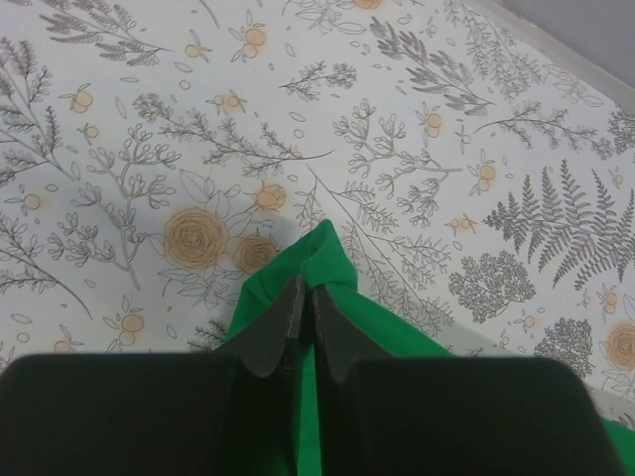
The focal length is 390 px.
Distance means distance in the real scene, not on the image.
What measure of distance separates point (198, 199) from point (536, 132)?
262 millimetres

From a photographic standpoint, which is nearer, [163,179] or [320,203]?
[163,179]

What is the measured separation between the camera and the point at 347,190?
0.890 ft

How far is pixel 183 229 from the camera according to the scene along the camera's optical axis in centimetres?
24.9

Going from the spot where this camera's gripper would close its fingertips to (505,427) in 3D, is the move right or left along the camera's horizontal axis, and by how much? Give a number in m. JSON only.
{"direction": "right", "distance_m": 0.016}

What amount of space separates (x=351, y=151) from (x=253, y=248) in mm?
96

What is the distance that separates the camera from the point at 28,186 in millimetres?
230

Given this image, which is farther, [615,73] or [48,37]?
[615,73]

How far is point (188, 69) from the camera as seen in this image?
0.249 m

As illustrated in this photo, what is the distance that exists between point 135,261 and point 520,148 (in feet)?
0.957

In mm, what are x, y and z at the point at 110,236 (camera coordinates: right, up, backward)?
(-123, 3, -240)

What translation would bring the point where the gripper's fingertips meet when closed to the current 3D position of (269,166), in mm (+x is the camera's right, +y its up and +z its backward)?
(-26, 68, -110)

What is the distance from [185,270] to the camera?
0.817ft

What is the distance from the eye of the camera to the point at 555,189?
30.7 centimetres

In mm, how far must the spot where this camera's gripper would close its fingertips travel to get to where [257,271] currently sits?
111

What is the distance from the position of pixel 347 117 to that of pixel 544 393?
0.260m

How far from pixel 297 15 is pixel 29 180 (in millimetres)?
201

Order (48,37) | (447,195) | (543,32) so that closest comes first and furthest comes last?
(48,37)
(447,195)
(543,32)

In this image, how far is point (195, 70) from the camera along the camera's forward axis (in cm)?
25.0

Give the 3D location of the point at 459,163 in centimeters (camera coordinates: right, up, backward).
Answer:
(11.2, 5.9, -28.9)

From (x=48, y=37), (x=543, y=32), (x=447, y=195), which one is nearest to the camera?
(x=48, y=37)

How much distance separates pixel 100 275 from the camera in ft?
0.783

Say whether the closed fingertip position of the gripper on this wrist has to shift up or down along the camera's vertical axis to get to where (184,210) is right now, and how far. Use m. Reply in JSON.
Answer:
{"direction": "up", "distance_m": 0.038}

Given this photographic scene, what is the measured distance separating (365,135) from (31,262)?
228 millimetres

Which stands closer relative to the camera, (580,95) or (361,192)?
(361,192)

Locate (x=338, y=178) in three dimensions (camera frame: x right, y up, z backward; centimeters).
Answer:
(2.0, 4.4, -27.0)

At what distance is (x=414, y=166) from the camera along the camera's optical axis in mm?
282
